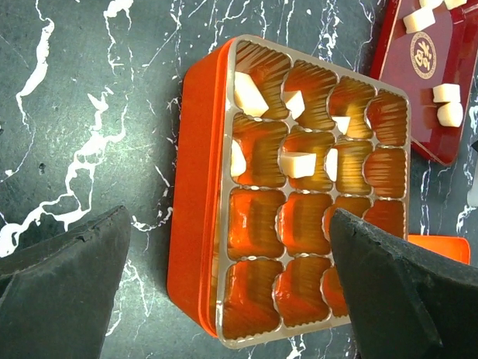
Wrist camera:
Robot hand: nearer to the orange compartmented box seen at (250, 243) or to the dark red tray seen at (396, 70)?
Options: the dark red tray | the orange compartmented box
the orange compartmented box
